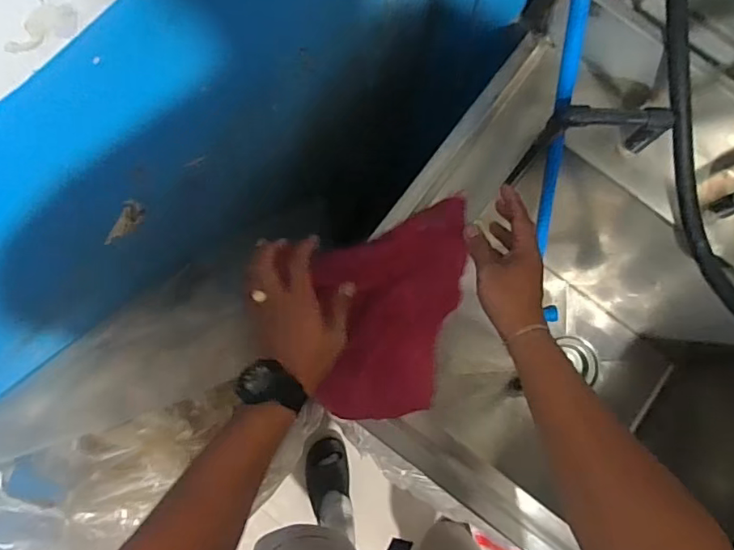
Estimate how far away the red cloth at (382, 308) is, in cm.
67.0
